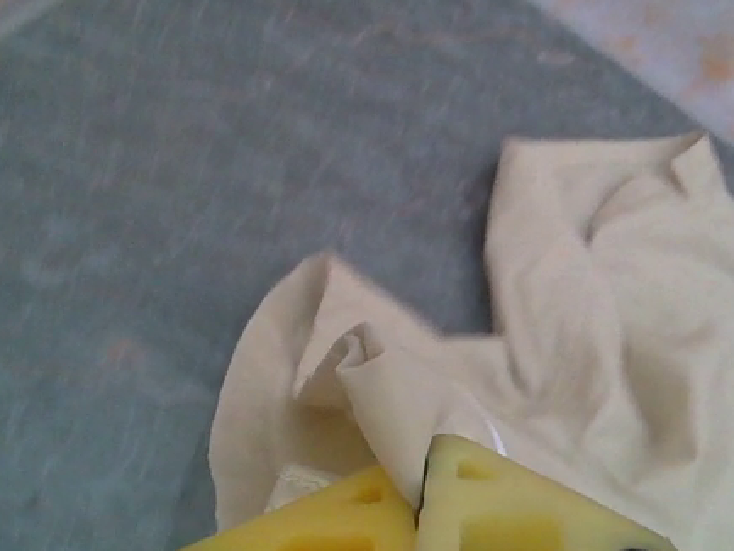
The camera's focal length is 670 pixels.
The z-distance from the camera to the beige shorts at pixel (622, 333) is 39 cm.
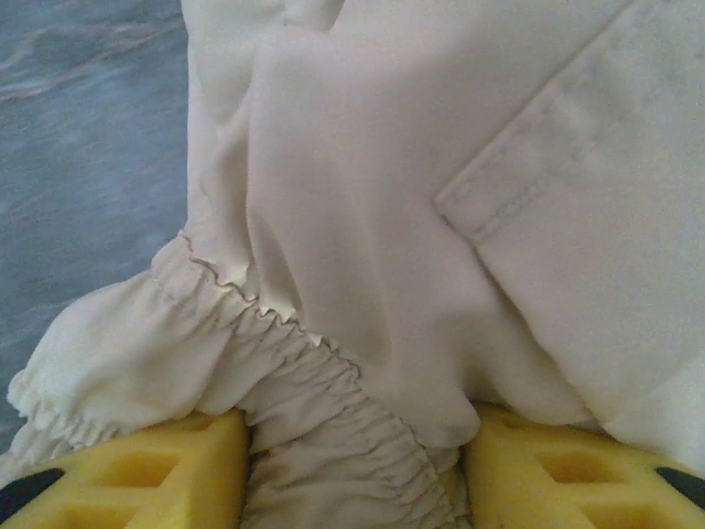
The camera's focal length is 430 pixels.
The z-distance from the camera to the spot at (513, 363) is 7 cm.
